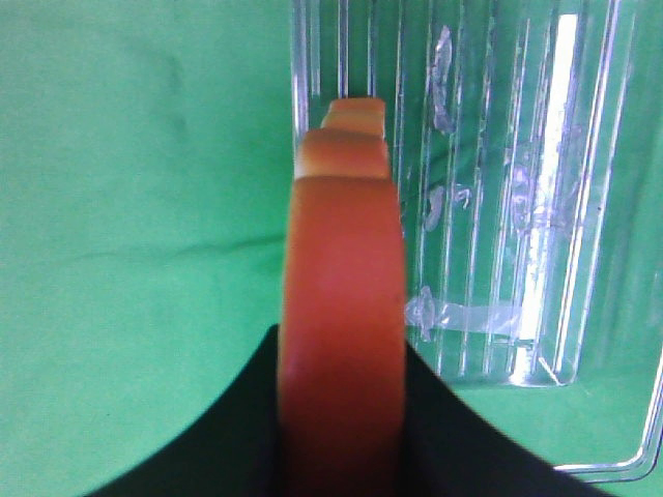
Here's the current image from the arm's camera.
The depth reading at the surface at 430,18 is 18.9 cm.
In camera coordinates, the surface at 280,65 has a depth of 19.3 cm.
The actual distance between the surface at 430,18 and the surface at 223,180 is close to 10.0 cm.
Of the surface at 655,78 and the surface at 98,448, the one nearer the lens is the surface at 655,78.
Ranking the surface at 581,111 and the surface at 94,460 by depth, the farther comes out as the surface at 94,460.
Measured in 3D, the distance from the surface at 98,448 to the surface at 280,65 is 19.6 cm.
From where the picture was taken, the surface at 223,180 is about 20.6 cm away.
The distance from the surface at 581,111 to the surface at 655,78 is 2.7 cm.
